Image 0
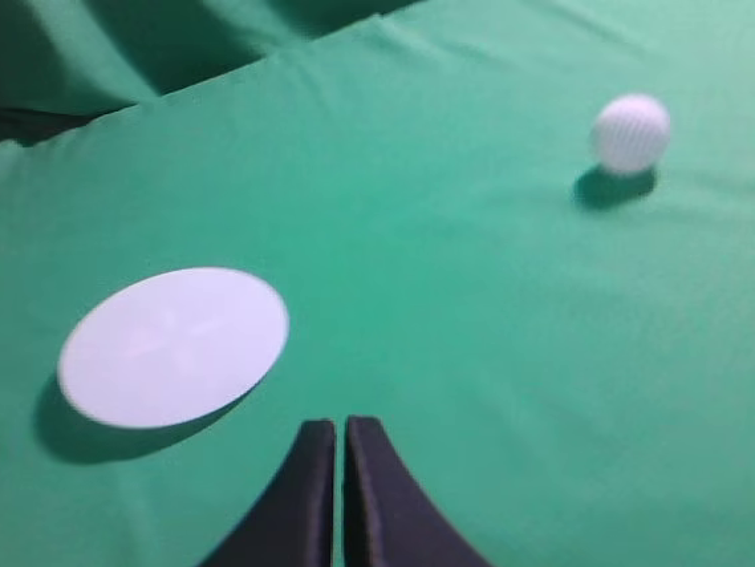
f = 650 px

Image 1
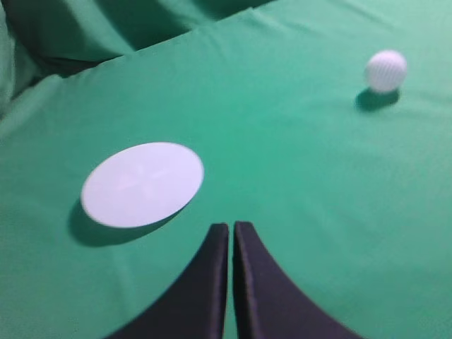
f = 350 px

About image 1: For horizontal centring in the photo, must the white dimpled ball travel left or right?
Left.

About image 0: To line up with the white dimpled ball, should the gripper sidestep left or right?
Right.

